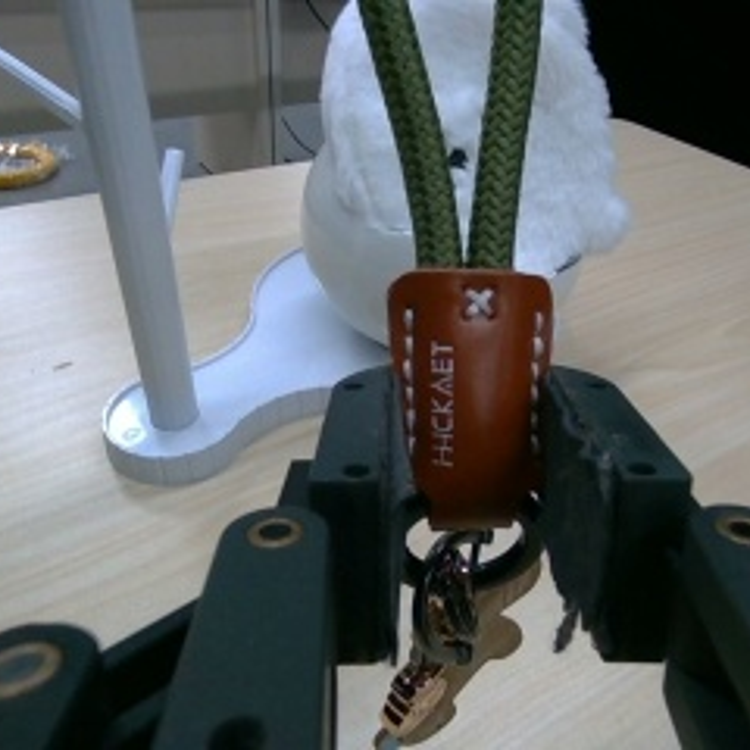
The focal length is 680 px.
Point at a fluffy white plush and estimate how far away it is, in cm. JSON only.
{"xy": [573, 210], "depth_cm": 30.1}
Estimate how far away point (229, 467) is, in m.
0.283
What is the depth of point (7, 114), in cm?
138.6
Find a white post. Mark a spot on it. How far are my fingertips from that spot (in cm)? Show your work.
Where the fingertips would meet: pixel (473, 420), depth ≈ 11.4 cm
White post: pixel (145, 304), depth ≈ 24.4 cm
Ahead = object depth - fingertip depth = 24.4 - 11.4 = 13.0 cm
Right of the fingertips ≈ -10.7 cm
Down from the fingertips ≈ -3.3 cm
Straight-line distance = √(ahead² + right² + down²) = √(13.0² + (-10.7)² + (-3.3)²) = 17.2 cm
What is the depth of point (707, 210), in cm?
54.9
